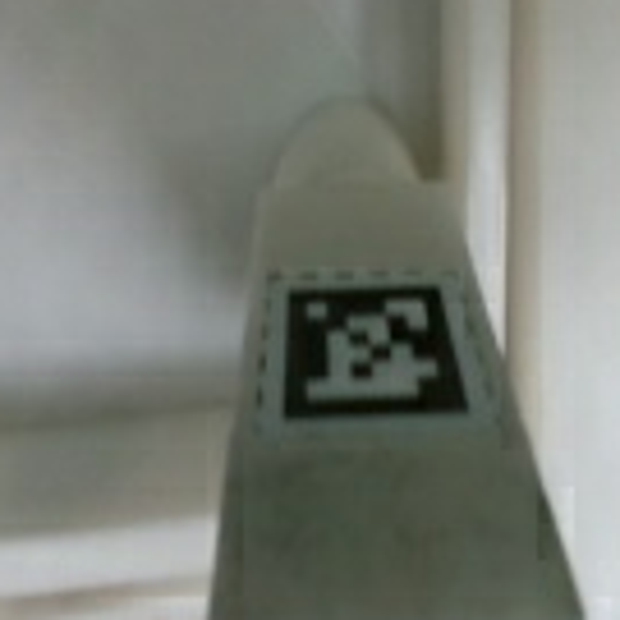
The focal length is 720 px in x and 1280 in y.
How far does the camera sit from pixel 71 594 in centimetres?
13.4

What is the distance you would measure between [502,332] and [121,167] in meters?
0.074

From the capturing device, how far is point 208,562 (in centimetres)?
13.1

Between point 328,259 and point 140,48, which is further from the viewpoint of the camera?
point 140,48

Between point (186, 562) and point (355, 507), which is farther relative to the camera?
point (186, 562)

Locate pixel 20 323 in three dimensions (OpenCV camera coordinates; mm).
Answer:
(-58, 2, 148)

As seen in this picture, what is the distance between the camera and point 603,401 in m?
0.123

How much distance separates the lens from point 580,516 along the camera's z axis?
128 mm

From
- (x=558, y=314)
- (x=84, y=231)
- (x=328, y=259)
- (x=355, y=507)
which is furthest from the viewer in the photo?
(x=84, y=231)

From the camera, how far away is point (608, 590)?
0.132 m

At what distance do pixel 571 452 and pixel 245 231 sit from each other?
6.5 cm

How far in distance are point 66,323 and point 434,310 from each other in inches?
3.46

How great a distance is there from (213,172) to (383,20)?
3.7cm

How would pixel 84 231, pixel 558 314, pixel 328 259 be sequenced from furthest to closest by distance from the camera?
1. pixel 84 231
2. pixel 558 314
3. pixel 328 259

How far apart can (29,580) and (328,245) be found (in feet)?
0.232

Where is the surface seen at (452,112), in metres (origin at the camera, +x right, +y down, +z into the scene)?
(0.025, -0.020, 0.127)

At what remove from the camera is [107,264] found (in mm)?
145

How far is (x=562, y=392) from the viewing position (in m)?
0.123

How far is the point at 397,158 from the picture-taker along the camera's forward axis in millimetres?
135

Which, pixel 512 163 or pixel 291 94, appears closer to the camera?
pixel 512 163

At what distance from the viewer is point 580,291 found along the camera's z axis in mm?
119

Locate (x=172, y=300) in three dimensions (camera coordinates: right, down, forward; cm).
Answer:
(-2.8, -0.1, 14.7)

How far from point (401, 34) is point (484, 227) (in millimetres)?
30
